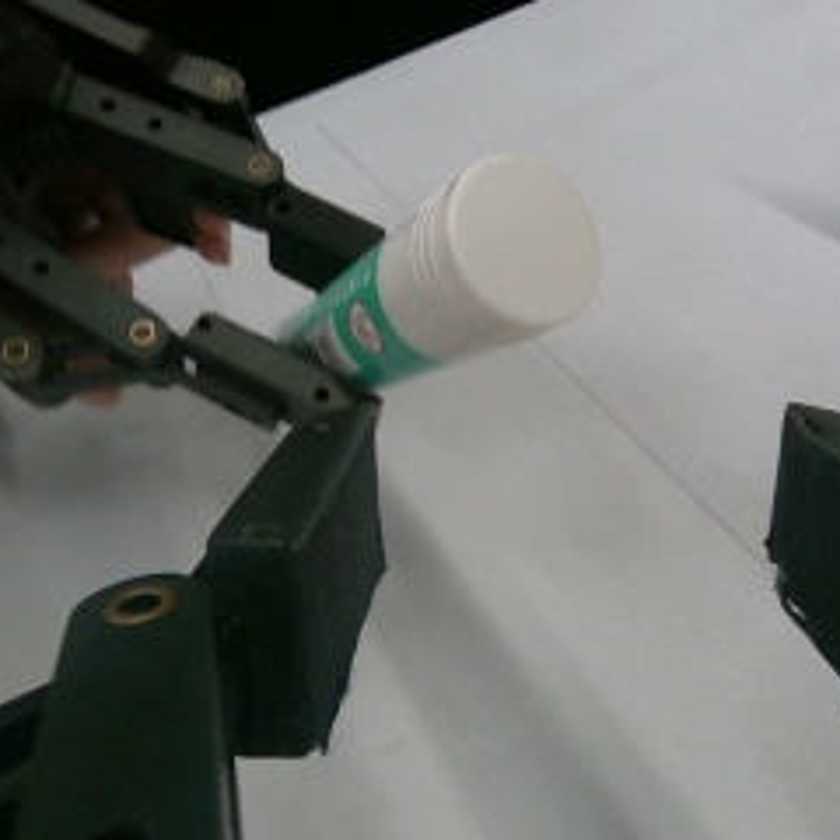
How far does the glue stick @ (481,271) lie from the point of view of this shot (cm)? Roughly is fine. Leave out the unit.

11

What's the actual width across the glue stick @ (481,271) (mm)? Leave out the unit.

25

